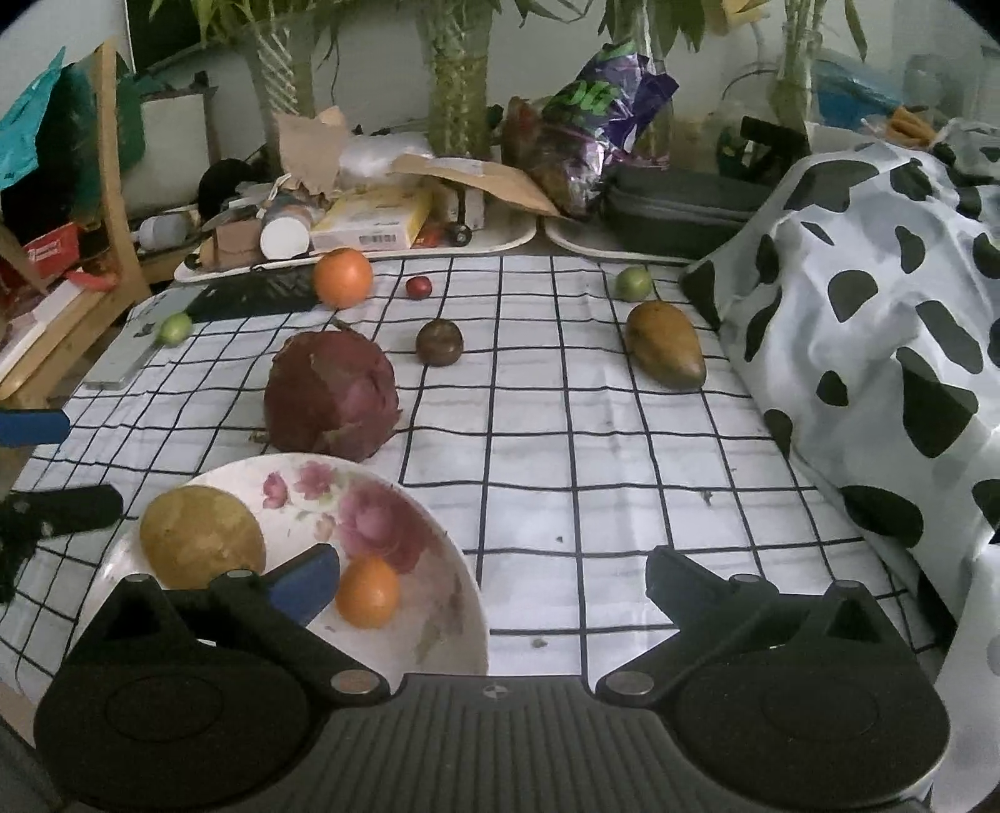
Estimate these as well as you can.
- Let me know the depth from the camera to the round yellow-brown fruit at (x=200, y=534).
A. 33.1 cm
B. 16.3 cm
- B
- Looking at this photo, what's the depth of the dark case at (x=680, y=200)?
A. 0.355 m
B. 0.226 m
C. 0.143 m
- A
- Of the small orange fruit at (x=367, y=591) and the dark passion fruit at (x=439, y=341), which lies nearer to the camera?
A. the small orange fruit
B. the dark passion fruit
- A
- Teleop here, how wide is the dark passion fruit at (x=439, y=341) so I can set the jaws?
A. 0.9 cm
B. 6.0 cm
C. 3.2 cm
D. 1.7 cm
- C
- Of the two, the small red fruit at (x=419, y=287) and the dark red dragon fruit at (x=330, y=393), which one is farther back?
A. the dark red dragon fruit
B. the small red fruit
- B
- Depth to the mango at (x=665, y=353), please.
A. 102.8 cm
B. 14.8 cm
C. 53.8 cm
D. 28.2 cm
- D
